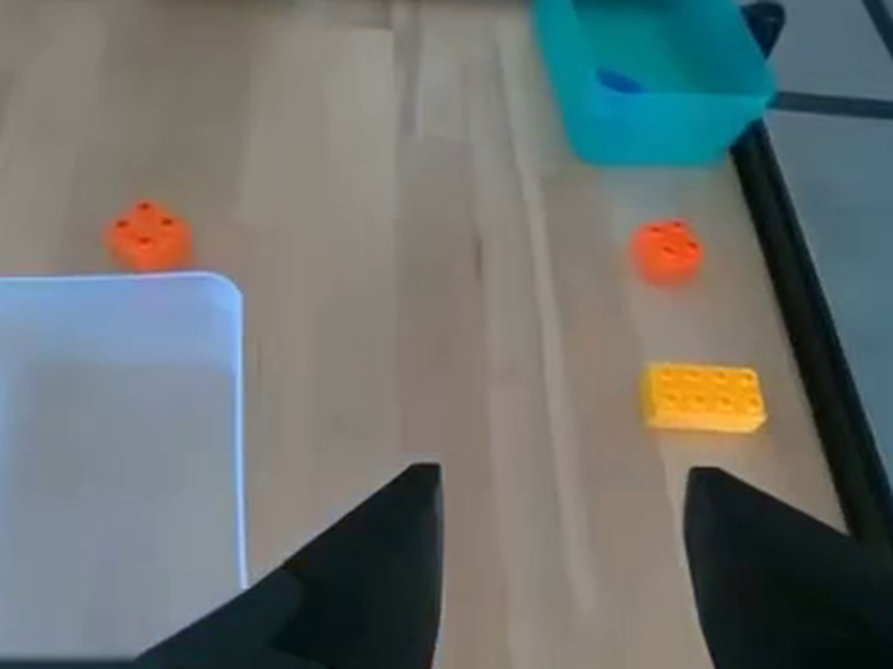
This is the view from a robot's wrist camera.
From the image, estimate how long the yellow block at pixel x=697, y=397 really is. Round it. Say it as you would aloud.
seven centimetres
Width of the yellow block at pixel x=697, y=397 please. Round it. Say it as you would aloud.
four centimetres
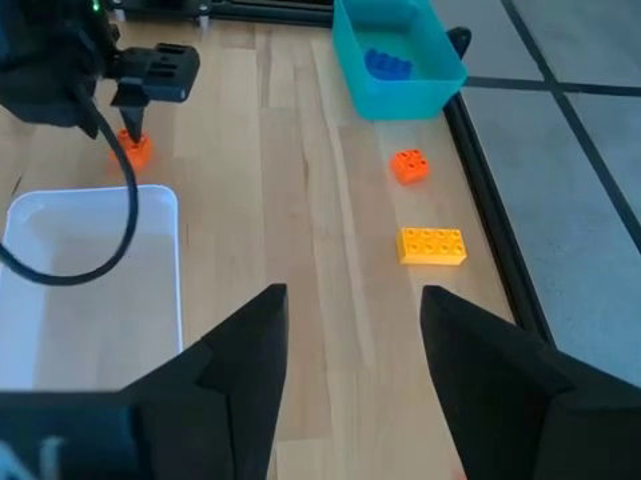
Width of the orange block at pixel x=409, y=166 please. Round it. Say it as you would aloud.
four centimetres
